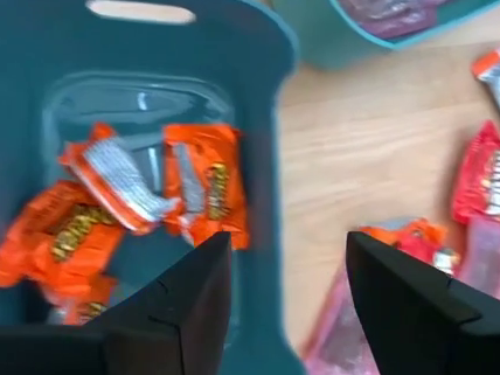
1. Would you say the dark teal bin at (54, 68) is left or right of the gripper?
Left
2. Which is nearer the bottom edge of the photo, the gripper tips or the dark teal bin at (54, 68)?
The gripper tips
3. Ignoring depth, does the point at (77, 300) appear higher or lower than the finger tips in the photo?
Lower
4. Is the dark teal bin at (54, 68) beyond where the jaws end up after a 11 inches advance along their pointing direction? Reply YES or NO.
NO
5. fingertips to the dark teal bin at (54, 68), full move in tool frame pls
4.7 inches to the left, 1.7 inches up and 4.7 inches forward
